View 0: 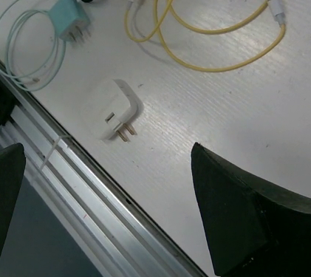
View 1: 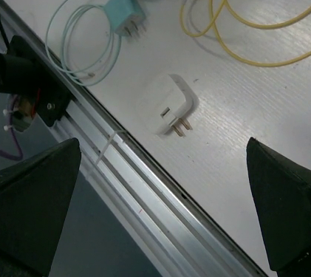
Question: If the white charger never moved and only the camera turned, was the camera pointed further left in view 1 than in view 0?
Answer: yes

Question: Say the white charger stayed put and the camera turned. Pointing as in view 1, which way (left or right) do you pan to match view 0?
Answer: right

